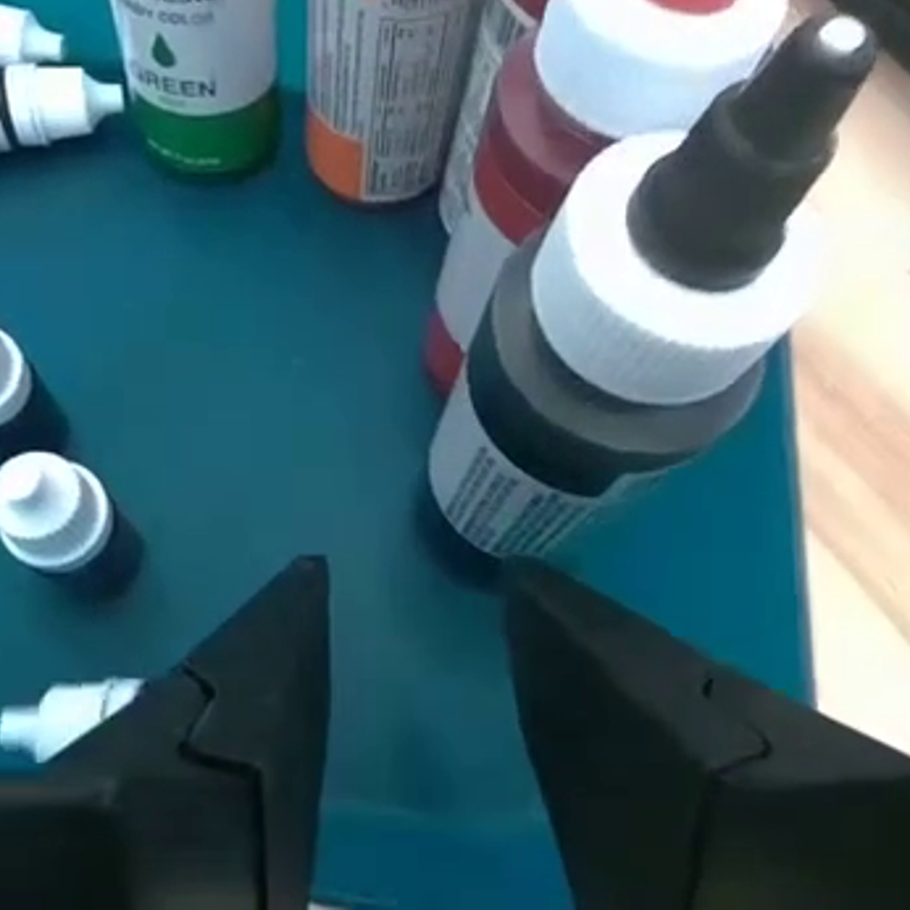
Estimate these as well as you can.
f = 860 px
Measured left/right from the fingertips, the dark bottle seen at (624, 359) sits 2.0 cm to the right.
